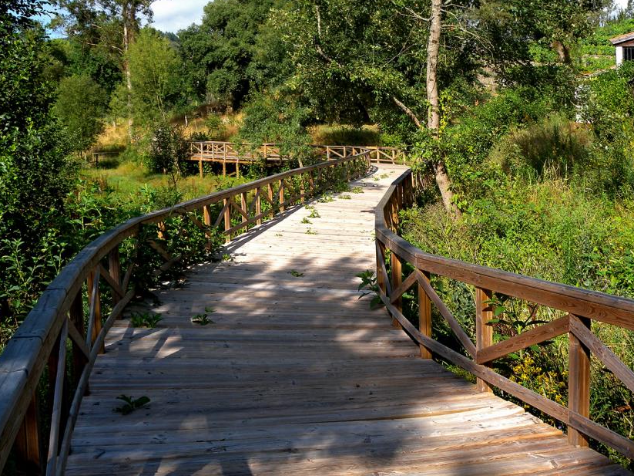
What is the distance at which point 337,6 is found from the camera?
15.5 m

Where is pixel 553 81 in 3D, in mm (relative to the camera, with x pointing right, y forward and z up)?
(5451, 14365, 3603)

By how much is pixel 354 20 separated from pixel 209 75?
3291 cm

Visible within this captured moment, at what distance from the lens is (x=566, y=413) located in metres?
3.33

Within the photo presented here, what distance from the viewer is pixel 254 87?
1750 inches

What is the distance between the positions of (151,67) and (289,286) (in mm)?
37323

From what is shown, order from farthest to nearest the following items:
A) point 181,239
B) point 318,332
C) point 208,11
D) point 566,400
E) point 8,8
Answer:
point 208,11 > point 8,8 > point 181,239 > point 318,332 > point 566,400

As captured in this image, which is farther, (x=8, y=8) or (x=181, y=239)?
(x=8, y=8)

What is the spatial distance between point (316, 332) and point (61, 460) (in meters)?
3.40

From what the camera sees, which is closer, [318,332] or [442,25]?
[318,332]

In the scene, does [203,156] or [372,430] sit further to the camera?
[203,156]

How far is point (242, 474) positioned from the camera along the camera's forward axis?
9.70ft

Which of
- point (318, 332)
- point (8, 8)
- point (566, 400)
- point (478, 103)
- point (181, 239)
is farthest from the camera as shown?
point (478, 103)

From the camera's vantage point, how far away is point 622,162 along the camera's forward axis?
36.5ft

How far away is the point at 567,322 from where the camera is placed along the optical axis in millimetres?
3278

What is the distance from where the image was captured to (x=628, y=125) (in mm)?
13396

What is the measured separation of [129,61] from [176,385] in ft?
140

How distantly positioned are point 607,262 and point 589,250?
0.31m

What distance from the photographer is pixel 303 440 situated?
3.43 m

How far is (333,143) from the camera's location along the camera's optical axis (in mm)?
41962

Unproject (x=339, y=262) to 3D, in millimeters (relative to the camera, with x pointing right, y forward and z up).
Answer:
(351, 9828, -385)

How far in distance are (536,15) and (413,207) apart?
4715 millimetres

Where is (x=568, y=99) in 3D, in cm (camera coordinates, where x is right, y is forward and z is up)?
(567, 1403, 311)
